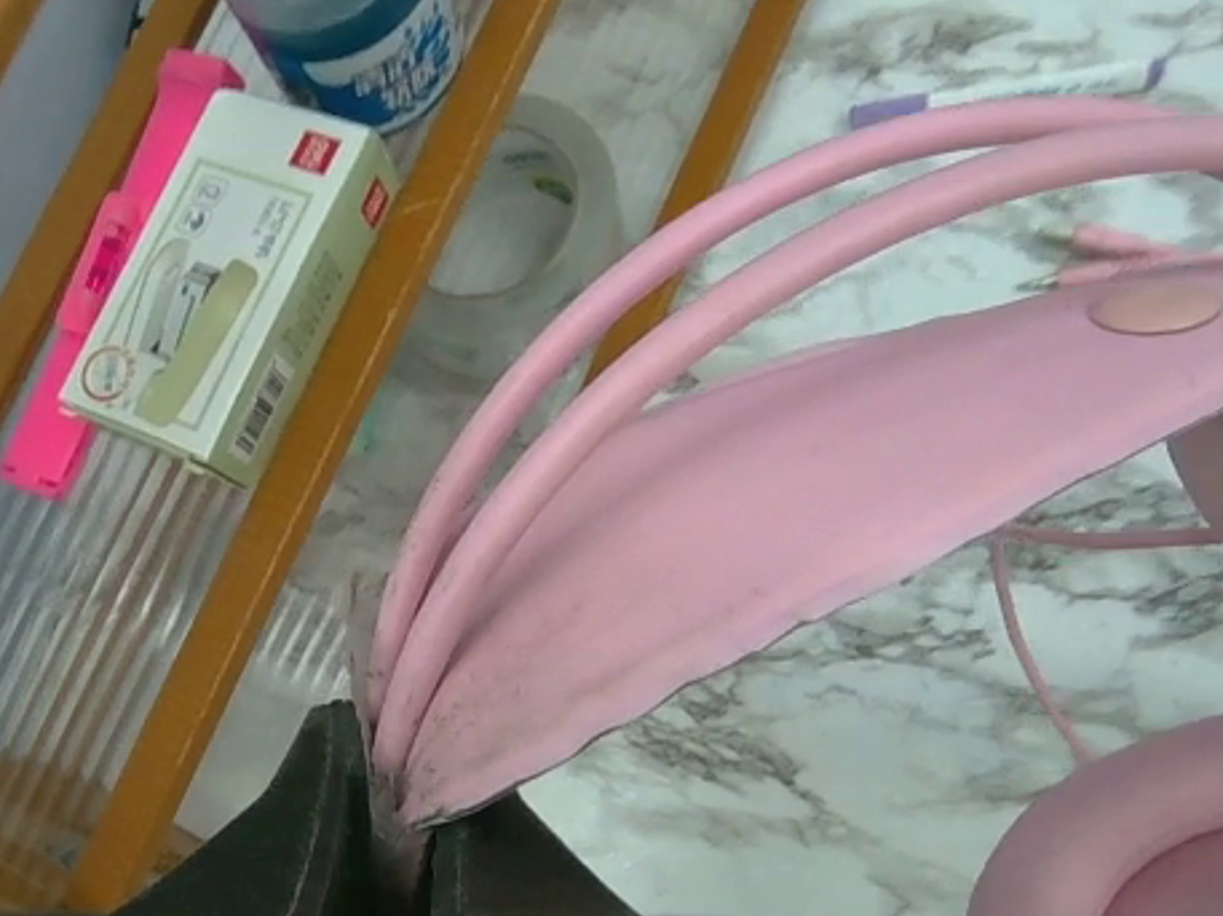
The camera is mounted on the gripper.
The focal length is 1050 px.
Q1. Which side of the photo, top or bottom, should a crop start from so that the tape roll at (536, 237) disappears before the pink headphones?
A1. top

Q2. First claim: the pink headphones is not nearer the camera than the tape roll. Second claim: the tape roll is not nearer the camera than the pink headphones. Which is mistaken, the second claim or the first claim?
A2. the first claim

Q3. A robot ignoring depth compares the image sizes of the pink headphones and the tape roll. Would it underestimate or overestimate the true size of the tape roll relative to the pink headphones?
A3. underestimate

